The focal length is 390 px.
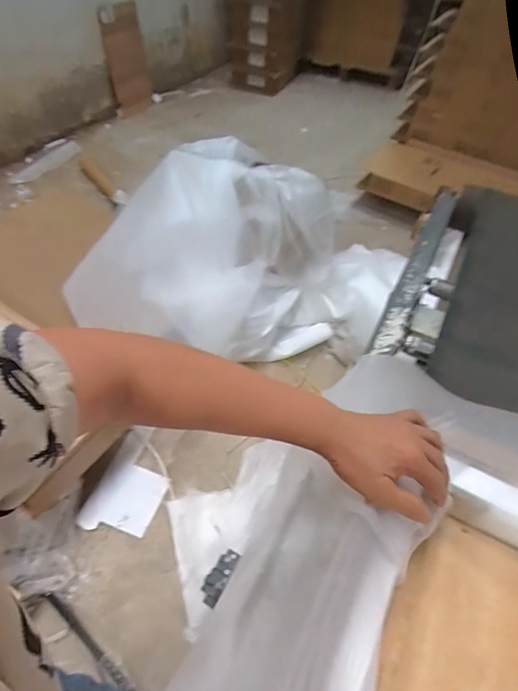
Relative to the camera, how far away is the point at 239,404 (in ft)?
1.063

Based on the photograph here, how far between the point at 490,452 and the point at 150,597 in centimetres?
108.8

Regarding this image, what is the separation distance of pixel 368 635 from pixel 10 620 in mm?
264

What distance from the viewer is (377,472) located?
339 millimetres

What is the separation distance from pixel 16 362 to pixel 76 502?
1.228 m

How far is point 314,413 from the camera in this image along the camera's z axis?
0.337m

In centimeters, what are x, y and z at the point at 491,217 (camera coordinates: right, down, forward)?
(56.9, -31.3, 95.4)

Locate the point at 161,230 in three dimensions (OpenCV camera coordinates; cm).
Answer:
(-38.7, -45.7, 155.0)

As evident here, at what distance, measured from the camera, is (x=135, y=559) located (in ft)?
3.932

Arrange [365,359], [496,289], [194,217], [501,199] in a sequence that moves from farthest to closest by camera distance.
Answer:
[194,217]
[501,199]
[496,289]
[365,359]

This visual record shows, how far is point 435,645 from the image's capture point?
14.62 inches

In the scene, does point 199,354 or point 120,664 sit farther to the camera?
point 120,664

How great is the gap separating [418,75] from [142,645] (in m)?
2.780

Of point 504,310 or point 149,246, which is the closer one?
point 504,310

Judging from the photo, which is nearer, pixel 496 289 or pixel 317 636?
pixel 317 636

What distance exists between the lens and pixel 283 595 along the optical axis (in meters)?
0.423

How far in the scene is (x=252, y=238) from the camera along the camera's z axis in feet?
5.075

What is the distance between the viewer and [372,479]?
341 millimetres

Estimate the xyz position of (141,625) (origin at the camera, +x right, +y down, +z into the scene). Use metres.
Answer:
(-0.323, 0.773, 1.074)

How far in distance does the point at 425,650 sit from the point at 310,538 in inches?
5.81

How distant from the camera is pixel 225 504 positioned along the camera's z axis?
1203 millimetres

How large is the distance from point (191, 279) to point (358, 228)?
40.70 inches

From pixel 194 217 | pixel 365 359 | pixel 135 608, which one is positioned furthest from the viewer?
pixel 194 217
